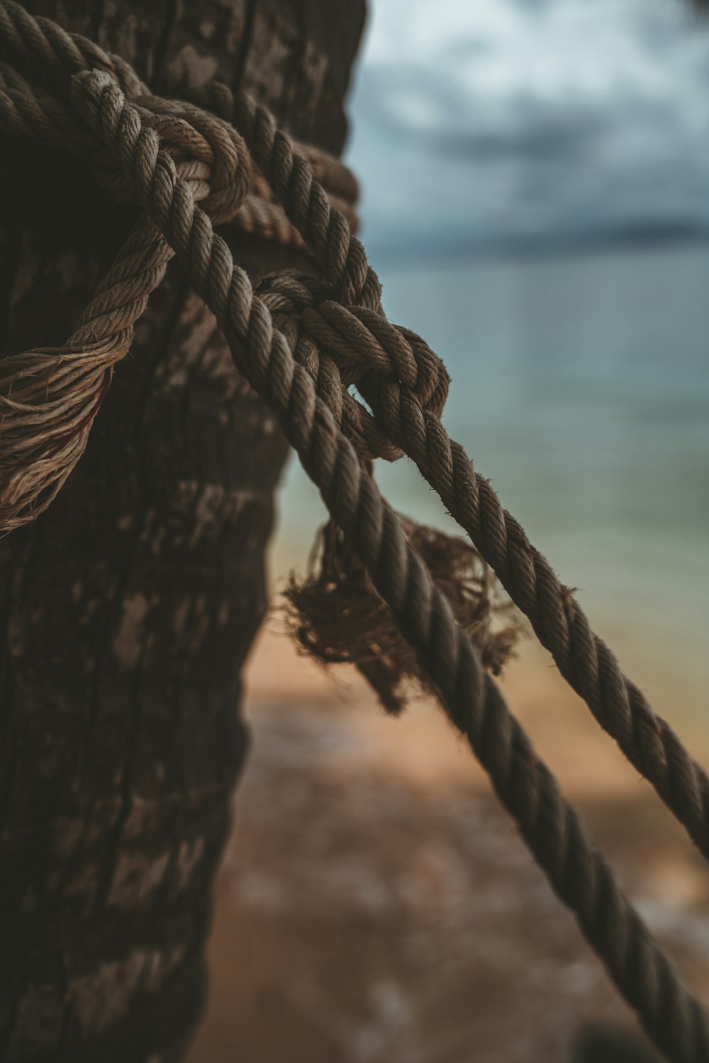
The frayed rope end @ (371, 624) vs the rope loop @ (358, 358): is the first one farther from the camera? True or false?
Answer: True.
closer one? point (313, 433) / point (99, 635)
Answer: Point (313, 433).
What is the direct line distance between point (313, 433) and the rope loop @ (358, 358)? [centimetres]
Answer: 4.8 centimeters.
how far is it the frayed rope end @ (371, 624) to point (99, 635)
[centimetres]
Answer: 11.7 centimeters.
